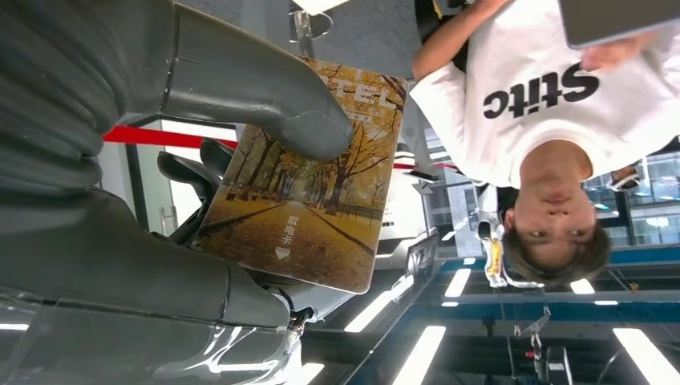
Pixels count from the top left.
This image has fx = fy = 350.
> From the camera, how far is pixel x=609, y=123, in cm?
~68.5cm
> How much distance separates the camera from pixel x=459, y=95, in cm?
~88.5cm
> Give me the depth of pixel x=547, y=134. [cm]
~73.2cm
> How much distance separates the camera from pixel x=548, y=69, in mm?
~732mm
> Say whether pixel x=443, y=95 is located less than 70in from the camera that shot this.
Yes
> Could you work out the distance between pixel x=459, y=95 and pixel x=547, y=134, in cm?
~24.0cm
